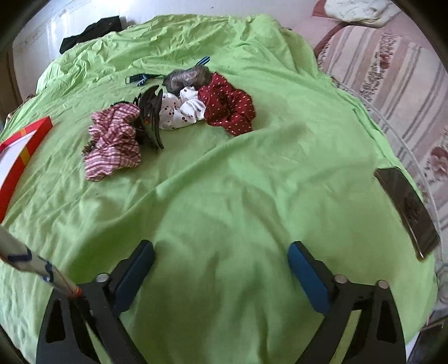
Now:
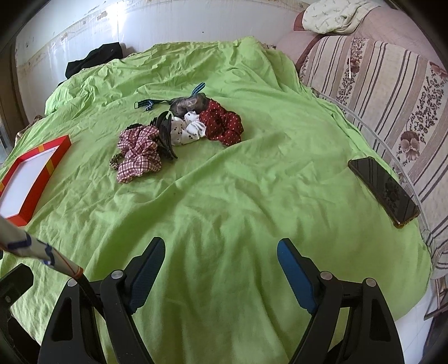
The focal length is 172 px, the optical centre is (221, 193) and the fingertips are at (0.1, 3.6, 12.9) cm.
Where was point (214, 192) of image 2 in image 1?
[210, 206]
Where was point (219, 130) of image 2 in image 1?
[223, 112]
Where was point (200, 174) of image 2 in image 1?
[192, 176]
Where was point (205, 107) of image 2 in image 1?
[207, 82]
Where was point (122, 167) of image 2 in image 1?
[88, 161]
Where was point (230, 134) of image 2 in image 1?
[239, 120]
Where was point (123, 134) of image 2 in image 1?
[94, 116]
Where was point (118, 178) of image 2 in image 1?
[86, 175]
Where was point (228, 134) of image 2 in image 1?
[236, 119]
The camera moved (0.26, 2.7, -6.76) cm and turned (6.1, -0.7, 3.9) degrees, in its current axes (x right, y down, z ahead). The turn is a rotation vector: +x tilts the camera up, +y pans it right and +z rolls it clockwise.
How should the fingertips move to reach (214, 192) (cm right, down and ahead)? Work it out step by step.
Match in image 1: (210, 206)
Lens distortion: small
Corrected for the turn = (210, 206) rotated by (-6.1, 0.7, -3.9) degrees = (214, 225)
Parallax in y = 225 - 192 = 33 px
Pixels from centre = 225 - 193 = 32 px
Depth = (focal length · move down - pixels from centre · move ahead) / parallax = (172 · 2.7 - 32 · (-6.76)) / 33 = (464.4 - (-216.32)) / 33 = 680.72 / 33 = 20.6 cm
Right of the camera = (x - centre x) · depth / focal length = (214 - 221) · 20.6 / 172 = -0.8 cm
Down from the camera = (y - centre y) · depth / focal length = (192 - 193) · 20.6 / 172 = -0.1 cm
From the fingertips = (right, down, depth) - fingertips = (-0.8, -0.1, 20.6) - (0.1, 3.6, 12.9) = (-0.9, -3.7, 7.7) cm
Between the fingers? no
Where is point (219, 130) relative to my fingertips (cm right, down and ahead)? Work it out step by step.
Match in image 1: (223, 112)
Lens distortion: small
Corrected for the turn = (223, 112) rotated by (-6.1, 0.7, -3.9) degrees = (220, 133)
Parallax in y = 133 - 130 = 3 px, too small to triangulate
Estimated depth ≈ 25.5 cm
Right of the camera ≈ -0.3 cm
Down from the camera ≈ -9.8 cm
From the fingertips = (right, down, depth) - fingertips = (-0.3, -9.8, 25.5) - (0.1, 3.6, 12.9) = (-0.4, -13.4, 12.6) cm
Between the fingers? no
